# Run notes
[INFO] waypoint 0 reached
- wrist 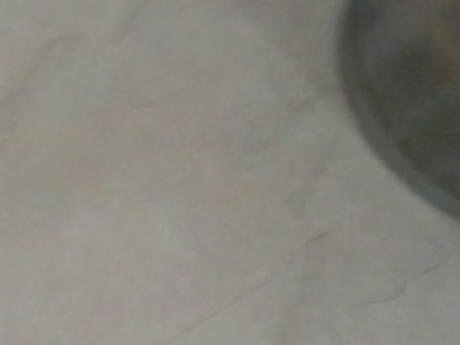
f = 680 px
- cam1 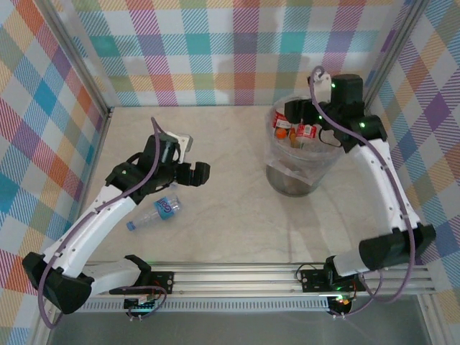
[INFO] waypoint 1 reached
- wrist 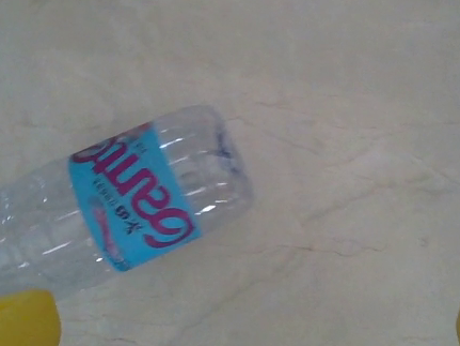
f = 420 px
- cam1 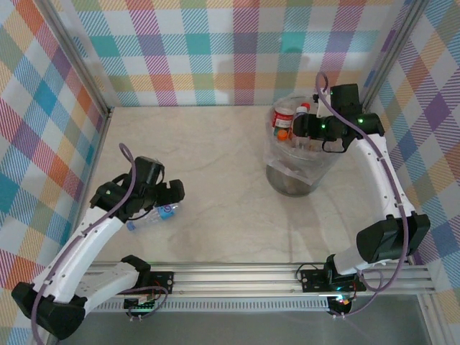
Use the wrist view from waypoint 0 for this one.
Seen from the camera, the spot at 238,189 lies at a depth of 39.0 centimeters.
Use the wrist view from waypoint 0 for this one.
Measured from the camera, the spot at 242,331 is 35.8 centimeters away.
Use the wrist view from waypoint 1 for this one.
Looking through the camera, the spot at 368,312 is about 29.5 centimeters away.
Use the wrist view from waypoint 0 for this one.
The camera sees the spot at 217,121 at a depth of 40.3 centimeters.
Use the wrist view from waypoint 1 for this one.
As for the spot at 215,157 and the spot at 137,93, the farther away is the spot at 137,93.
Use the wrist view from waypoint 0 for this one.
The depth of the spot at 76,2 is 40.3 centimeters.
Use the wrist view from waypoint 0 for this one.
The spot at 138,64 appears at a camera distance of 40.0 centimeters.
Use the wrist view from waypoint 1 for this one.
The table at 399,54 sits 30.6 centimeters from the camera.
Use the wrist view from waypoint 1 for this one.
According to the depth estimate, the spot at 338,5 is 30.1 centimeters from the camera.
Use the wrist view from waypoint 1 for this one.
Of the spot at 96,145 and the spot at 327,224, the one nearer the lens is the spot at 96,145.
